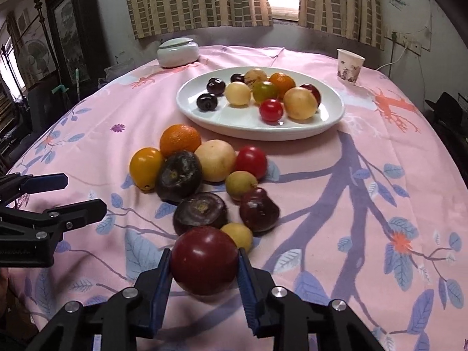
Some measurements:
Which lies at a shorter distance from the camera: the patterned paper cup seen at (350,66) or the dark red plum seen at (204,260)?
The dark red plum.
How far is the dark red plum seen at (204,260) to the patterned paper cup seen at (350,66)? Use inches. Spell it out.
Twenty-one inches.
